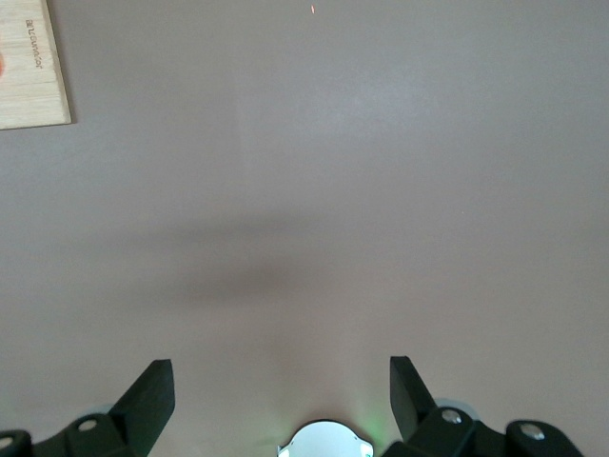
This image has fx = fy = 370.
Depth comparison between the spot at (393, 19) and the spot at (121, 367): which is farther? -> The spot at (121, 367) is further.
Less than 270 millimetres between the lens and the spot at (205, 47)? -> nope
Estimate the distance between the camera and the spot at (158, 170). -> It's 632 millimetres away.
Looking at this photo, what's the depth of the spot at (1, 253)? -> Depth: 668 millimetres.
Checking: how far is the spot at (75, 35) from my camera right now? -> It's roughly 589 millimetres from the lens.
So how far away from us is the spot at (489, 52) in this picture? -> Somewhere near 582 millimetres.
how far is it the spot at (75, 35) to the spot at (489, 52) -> I get 665 millimetres.
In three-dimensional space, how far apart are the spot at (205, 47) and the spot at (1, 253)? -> About 526 millimetres, straight-line.
